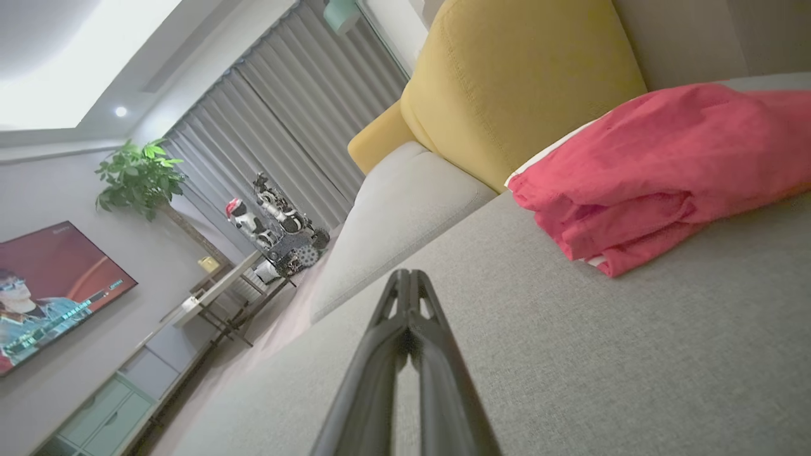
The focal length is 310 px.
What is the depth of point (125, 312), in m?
2.374
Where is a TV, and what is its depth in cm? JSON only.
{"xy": [63, 280], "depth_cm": 208.5}
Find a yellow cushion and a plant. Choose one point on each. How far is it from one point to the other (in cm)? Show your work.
Yellow cushion: at (528, 70), depth: about 53.6 cm
Plant: at (142, 176), depth: about 286.1 cm
Difference across the image: about 272.2 cm
Depth difference = 286.1 - 53.6 = 232.5 cm
Total distance = sqrt(difference across the image^2 + depth difference^2) = sqrt(272.2^2 + 232.5^2) = 358.0 cm
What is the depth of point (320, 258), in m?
3.054
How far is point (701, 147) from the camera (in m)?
0.199
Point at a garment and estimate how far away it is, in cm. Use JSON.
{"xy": [694, 156], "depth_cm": 19.2}
